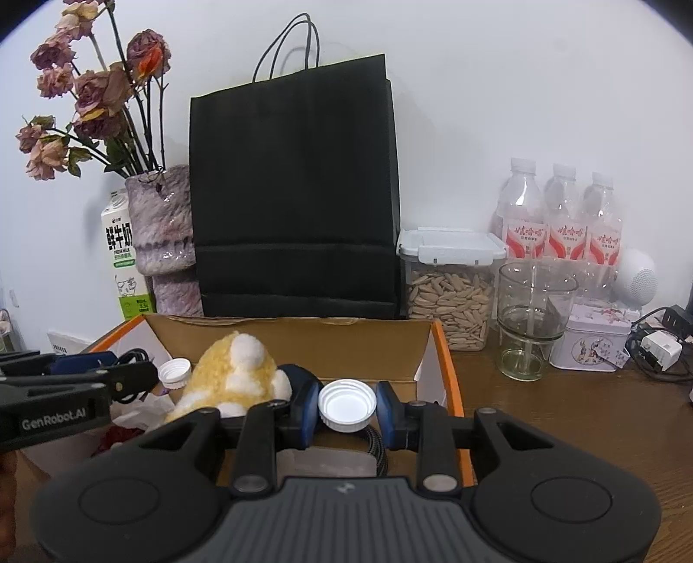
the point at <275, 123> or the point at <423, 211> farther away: the point at <423, 211>
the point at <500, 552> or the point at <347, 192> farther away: the point at <347, 192>
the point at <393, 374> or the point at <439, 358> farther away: the point at <393, 374>
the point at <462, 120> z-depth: 0.35 meters
